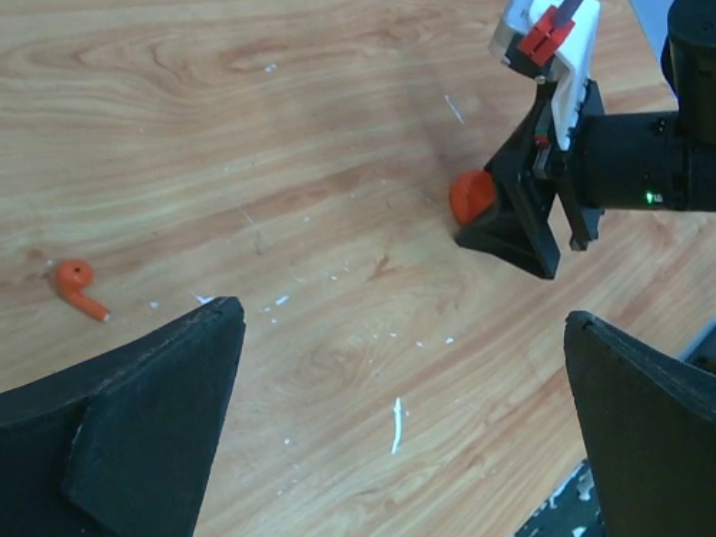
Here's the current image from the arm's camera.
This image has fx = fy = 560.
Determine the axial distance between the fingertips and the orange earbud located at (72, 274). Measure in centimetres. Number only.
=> 7.2
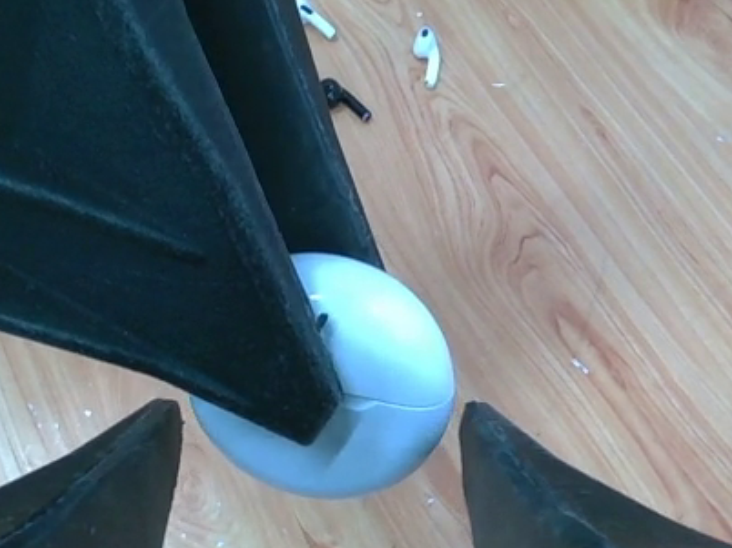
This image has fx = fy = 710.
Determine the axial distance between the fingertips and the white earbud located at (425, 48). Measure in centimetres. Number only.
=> 29.0
